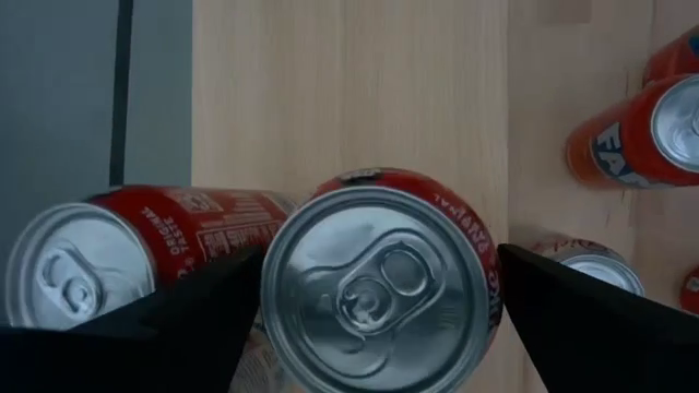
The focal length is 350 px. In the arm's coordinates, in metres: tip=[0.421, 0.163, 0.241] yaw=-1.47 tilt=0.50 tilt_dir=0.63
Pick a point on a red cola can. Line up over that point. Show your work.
Red cola can: at (376, 286)
Spot straight below the gripper: (384, 261)
Error right in the image ≈ 0.004 m
Error up in the image ≈ -0.002 m
Image right, in the arm's axes = (cos(yaw), sin(yaw)) = (cos(-1.47), sin(-1.47)) = (0.101, -0.995)
Image up, in the arm's axes = (-sin(yaw), cos(yaw)) = (0.995, 0.101)
Move = error right × image right + error up × image up = 0.004 × (0.101, -0.995) + (-0.002) × (0.995, 0.101) = (-0.002, -0.004) m
Target = tip + move = (0.421, 0.163) + (-0.002, -0.004) = (0.419, 0.159) m
Length of the move = √((-0.002)² + (-0.004)²) = 0.004 m
Lined up already (within 0.02 m)? 0.004 < 0.02, so yes
